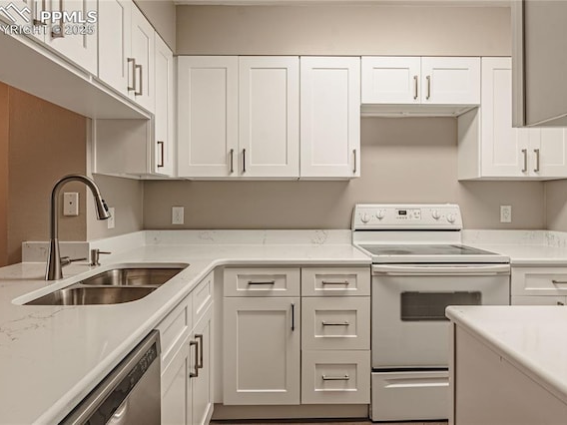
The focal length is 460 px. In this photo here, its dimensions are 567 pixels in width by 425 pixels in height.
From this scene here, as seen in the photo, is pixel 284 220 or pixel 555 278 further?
pixel 284 220

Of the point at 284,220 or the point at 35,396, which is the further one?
the point at 284,220

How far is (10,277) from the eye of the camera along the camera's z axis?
5.91 ft

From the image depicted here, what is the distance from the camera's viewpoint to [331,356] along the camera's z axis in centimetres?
253

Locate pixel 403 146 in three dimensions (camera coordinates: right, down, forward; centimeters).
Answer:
(84, -46, 319)

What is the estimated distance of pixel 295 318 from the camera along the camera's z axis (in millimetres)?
2523

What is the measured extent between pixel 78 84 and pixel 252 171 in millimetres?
1350

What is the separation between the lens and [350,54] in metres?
2.92

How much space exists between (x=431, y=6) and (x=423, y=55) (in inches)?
13.8

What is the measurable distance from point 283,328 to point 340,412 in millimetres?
605

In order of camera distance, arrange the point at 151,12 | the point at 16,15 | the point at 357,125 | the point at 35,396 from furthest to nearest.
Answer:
the point at 357,125 > the point at 151,12 > the point at 16,15 > the point at 35,396

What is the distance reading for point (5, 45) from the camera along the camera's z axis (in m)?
1.26

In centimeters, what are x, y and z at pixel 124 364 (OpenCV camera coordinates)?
(-36, 34, 105)

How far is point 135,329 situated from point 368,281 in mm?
1623

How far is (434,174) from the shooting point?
126 inches

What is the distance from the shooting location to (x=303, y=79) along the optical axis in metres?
2.87

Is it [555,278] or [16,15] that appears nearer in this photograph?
[16,15]

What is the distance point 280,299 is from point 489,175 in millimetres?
1551

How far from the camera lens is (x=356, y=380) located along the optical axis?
254cm

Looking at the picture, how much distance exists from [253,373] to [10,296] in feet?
4.68

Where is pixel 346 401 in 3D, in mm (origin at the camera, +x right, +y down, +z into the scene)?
(352, 1049, 2551)

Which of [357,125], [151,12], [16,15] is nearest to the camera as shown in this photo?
[16,15]

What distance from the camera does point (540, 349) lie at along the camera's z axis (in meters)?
0.90
